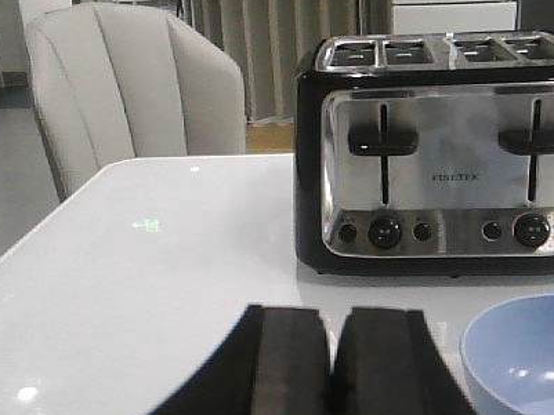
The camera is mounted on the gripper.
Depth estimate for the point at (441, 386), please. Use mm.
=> 91mm.
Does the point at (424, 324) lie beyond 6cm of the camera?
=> Yep.
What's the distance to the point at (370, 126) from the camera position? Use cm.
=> 52cm.
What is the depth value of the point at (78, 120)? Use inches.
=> 58in.
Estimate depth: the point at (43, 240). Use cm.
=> 71cm.
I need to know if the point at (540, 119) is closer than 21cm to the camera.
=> Nope.
